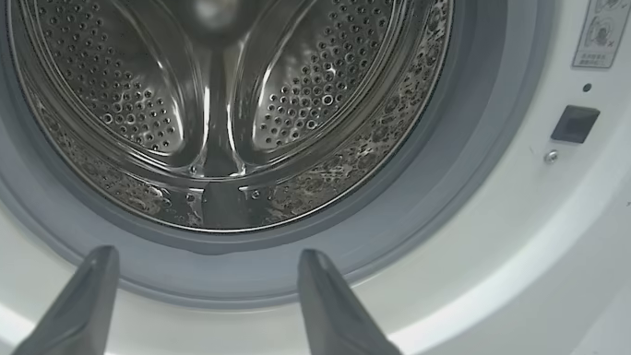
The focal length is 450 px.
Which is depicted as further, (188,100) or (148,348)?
(188,100)

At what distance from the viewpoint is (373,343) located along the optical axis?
7.9 cm

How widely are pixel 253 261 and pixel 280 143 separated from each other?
0.32 meters

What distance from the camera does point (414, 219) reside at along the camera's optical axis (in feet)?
1.07

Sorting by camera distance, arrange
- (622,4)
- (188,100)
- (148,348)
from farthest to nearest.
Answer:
(188,100) → (148,348) → (622,4)

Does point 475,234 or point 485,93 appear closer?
point 485,93

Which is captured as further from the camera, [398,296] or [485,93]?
[398,296]

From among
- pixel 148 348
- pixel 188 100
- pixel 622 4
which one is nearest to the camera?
pixel 622 4

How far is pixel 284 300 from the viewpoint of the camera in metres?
0.34

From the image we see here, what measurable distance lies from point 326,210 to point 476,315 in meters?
0.13

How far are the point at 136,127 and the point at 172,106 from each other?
0.06 metres

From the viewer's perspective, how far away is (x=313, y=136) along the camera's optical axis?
0.65 m

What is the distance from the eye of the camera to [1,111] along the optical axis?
23.3 centimetres

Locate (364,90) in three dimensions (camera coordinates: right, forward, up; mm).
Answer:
(60, 627, 111)

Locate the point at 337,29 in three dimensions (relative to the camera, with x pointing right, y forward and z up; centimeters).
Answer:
(2.3, 58.6, 17.8)

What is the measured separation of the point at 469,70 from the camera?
0.967 ft

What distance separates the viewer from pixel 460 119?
0.30 m

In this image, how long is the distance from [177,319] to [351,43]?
0.41m

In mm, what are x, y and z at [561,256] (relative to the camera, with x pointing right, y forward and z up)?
(162, 341, -54)

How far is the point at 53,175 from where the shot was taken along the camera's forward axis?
0.919ft

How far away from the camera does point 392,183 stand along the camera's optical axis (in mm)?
344

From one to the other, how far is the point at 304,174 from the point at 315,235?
0.950 feet

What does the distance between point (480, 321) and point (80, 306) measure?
1.101 feet
